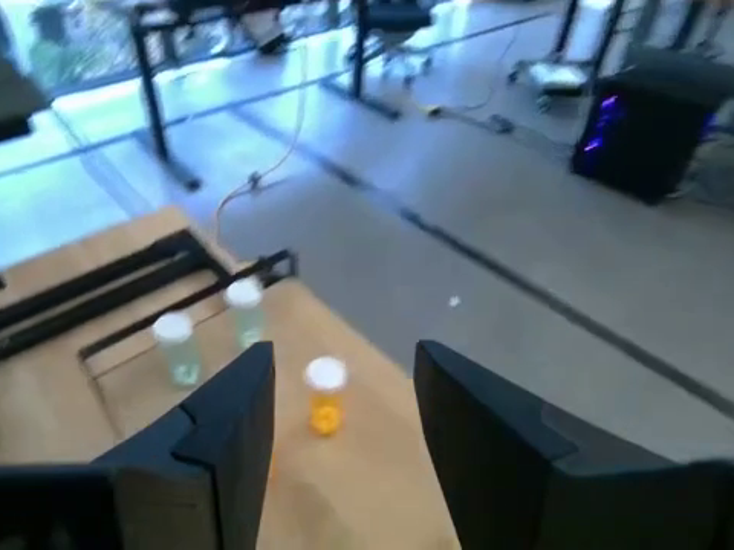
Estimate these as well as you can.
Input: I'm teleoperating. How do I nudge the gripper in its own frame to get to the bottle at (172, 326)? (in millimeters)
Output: Move the gripper 107 mm left, 102 mm down and 221 mm forward.
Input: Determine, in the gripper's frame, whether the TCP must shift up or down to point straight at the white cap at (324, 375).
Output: You'd move down.
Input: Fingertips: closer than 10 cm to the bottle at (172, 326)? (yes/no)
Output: no
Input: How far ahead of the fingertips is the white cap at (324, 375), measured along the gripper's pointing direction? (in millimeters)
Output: 180 mm or so.
